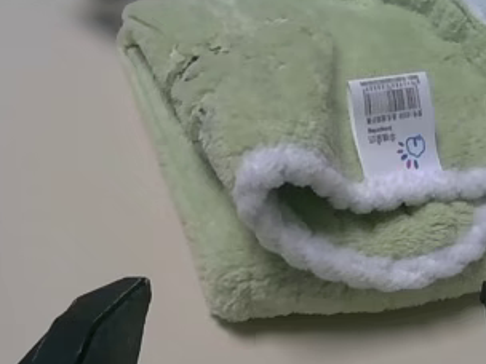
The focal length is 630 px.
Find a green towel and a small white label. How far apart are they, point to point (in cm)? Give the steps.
Green towel: at (240, 72), depth ≈ 19.4 cm
Small white label: at (389, 107), depth ≈ 18.5 cm
Gap in the image plane ≈ 4.5 cm
Depth gap = 19.4 - 18.5 = 0.9 cm
Straight-line distance = √(gap in the image plane² + depth gap²) = √(4.5² + 0.9²) = 4.6 cm
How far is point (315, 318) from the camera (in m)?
0.18
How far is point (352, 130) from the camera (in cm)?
18.4
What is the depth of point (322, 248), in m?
0.17
